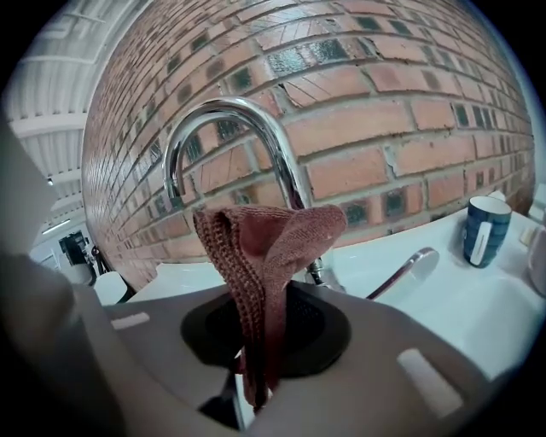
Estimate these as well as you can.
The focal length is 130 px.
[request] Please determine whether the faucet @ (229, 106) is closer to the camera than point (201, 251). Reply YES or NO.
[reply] YES
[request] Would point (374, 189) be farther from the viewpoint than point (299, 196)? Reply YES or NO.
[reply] YES
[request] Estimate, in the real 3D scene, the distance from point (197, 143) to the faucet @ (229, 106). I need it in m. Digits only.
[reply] 0.148
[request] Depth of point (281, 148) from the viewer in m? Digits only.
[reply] 0.095
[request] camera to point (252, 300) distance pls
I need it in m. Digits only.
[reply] 0.075
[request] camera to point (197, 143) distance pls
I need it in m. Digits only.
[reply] 0.191
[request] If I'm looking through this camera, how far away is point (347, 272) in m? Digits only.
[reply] 0.174
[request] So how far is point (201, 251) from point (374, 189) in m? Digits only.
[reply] 0.357
